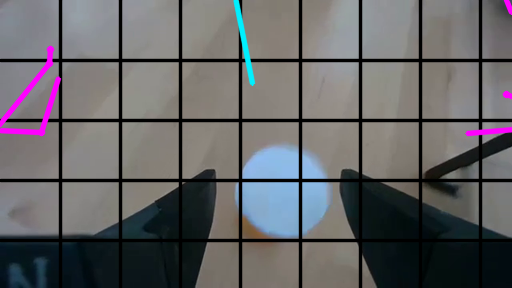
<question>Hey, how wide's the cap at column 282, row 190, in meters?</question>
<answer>about 0.047 m</answer>
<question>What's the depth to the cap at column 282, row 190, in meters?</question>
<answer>about 0.123 m</answer>
